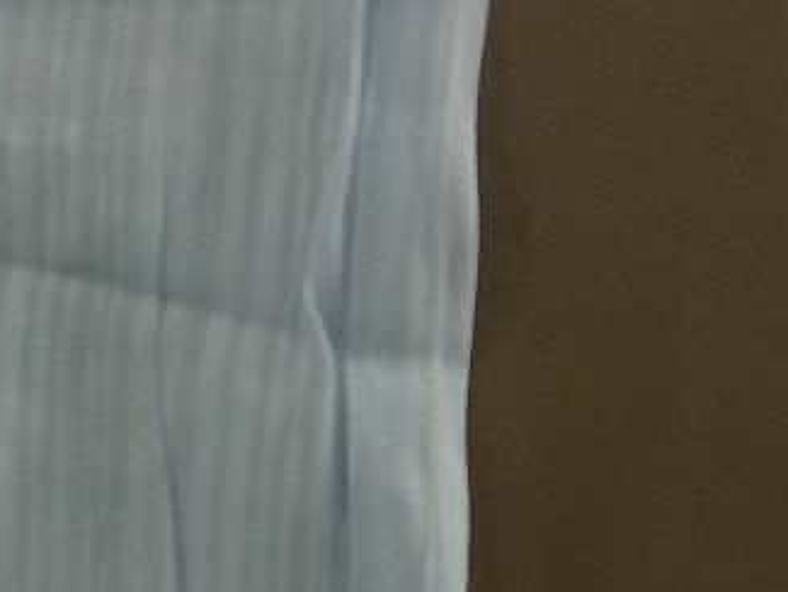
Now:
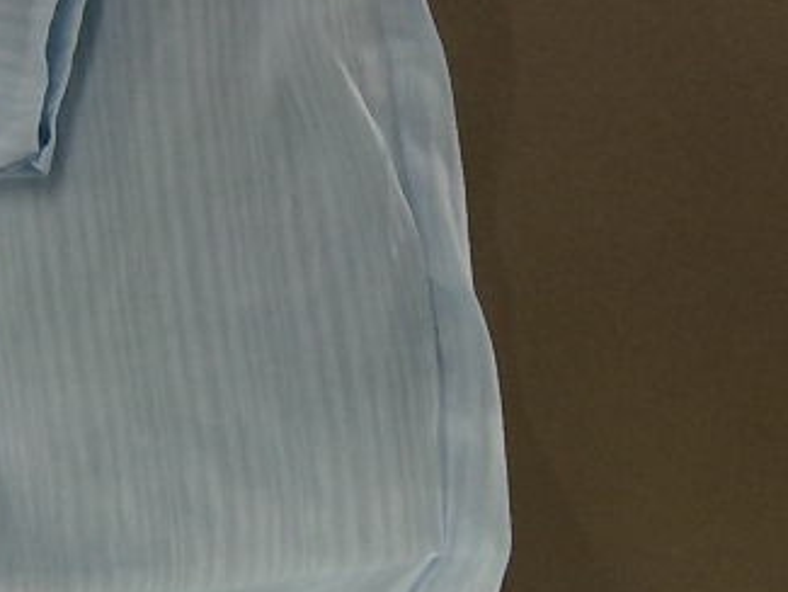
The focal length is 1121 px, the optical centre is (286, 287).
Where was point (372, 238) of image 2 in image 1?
out of view
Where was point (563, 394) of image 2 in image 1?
out of view
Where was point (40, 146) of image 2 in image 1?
out of view
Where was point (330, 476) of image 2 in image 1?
out of view
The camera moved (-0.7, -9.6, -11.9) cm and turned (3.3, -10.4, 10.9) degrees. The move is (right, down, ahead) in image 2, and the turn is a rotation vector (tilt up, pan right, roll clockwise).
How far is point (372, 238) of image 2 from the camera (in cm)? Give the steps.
Match in image 1: out of view, so can't triangulate
Depth by eye ≈ 26.5 cm
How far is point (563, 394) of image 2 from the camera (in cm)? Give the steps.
Match in image 1: out of view, so can't triangulate
Depth by eye ≈ 25.9 cm
